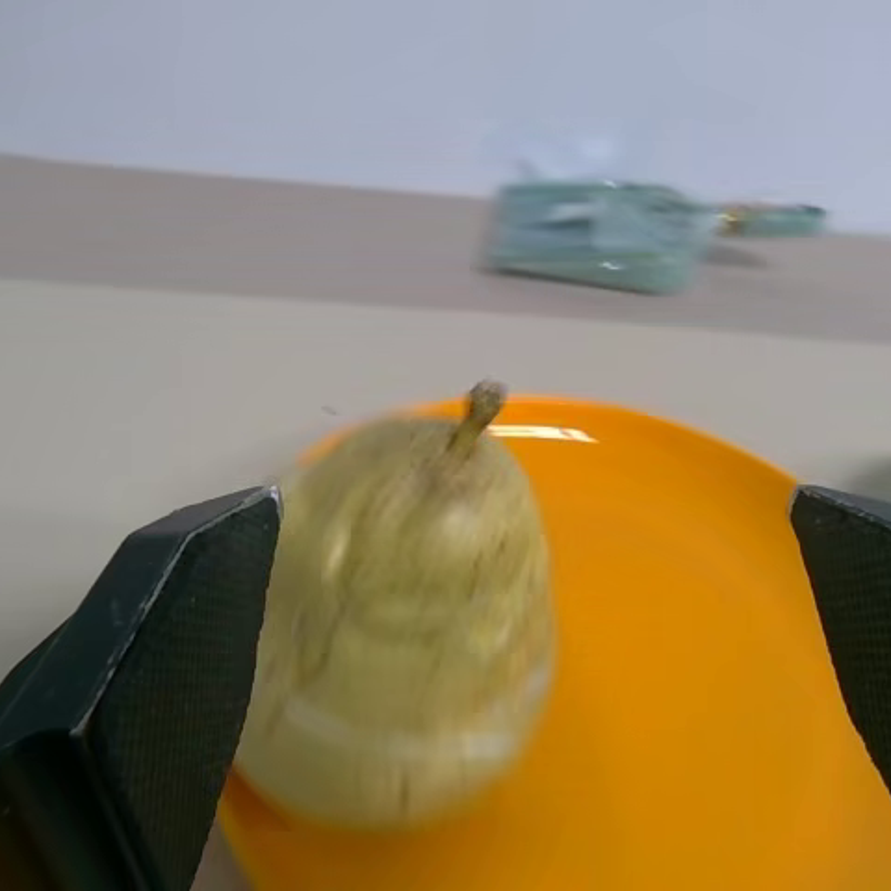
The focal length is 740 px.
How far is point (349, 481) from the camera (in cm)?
12.7
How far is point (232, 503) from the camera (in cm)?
8.6
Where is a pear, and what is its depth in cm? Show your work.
Position in the image: (405, 611)
Edges: (373, 829), (446, 418)
Size in the image = sqrt((446 - 373)**2 + (829 - 418)**2) = 417 px
Actual size ~ 7.4 cm
Distance = focal length * actual size / size in the image = 740 * 7.4 / 417 = 13.1 cm
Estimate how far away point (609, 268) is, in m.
0.414
